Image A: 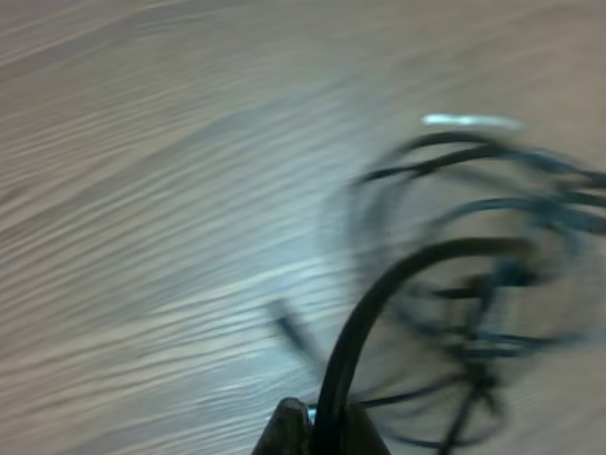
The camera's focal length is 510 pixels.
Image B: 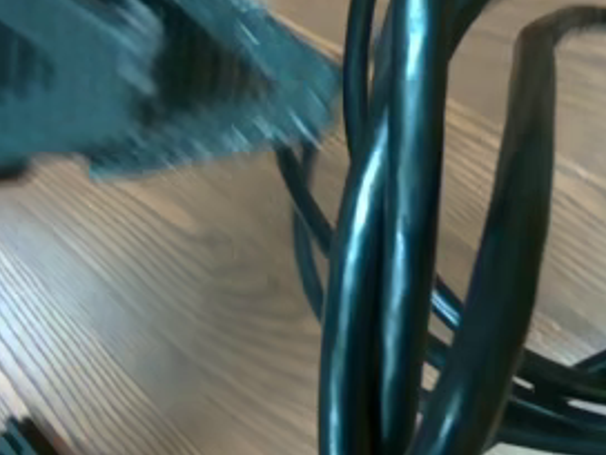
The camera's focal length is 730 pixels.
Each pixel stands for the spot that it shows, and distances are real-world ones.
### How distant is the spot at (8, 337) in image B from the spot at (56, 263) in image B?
Approximately 7.6 centimeters

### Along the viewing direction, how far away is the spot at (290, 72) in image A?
Approximately 39.1 centimeters

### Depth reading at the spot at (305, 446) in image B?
Approximately 45.1 centimeters

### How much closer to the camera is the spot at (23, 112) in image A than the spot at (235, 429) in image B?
8.2 centimeters

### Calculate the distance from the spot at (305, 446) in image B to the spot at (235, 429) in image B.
Approximately 5.7 centimeters

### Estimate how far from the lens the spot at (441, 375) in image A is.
Approximately 35.7 centimeters

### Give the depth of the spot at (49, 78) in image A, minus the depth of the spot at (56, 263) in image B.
-21.2 centimeters

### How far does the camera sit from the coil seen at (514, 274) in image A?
Approximately 36.2 centimeters

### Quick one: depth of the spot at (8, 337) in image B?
Approximately 62.1 centimeters

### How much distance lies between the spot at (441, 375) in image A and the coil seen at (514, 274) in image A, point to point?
Approximately 9.0 centimeters

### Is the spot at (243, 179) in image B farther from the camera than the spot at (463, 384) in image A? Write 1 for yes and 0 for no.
1

